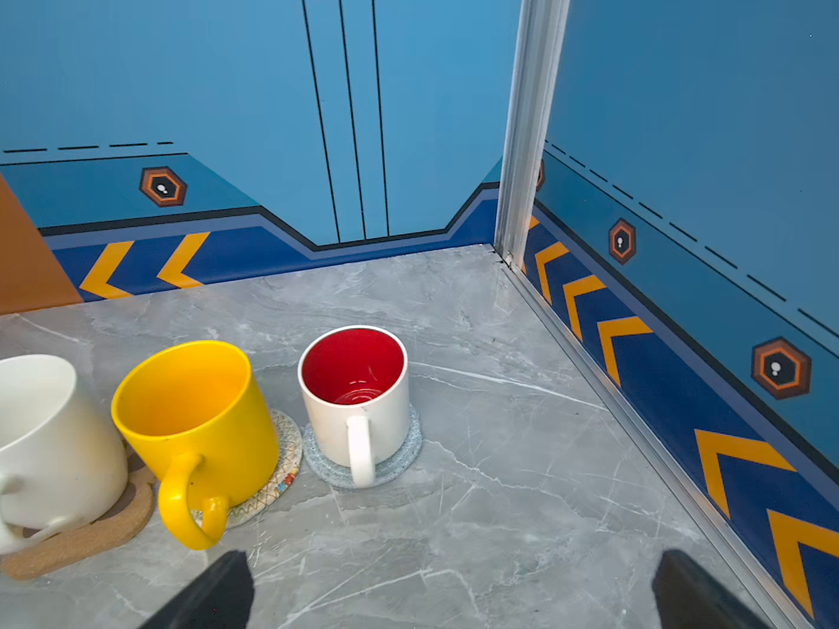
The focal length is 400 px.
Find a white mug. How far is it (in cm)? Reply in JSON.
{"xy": [356, 362], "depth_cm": 35.6}
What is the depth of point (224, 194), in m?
0.490
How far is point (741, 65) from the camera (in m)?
0.302
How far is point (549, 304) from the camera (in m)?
0.614
